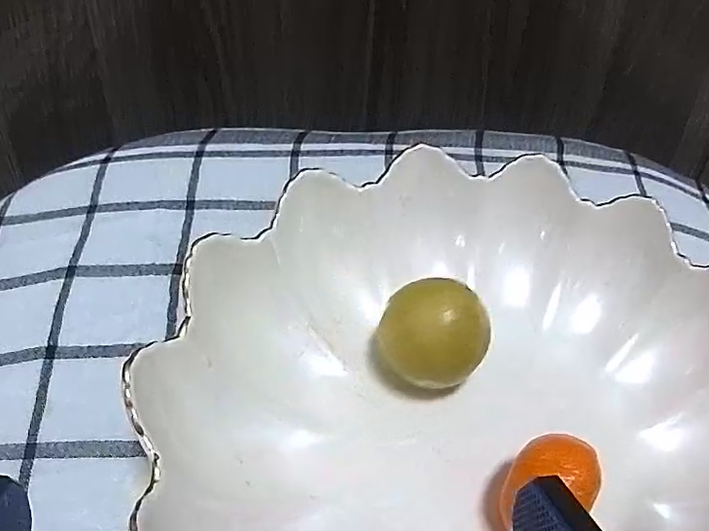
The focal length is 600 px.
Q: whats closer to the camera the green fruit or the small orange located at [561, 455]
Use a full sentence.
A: When the green fruit and the small orange located at [561, 455] are compared by distance to the camera, the closer is the small orange.
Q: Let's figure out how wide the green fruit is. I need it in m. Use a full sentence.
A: The width of the green fruit is 0.047 m.
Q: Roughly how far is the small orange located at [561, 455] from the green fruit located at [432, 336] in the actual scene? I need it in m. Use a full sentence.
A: A straight line from the small orange located at [561, 455] to the green fruit located at [432, 336] would be 0.072 m long.
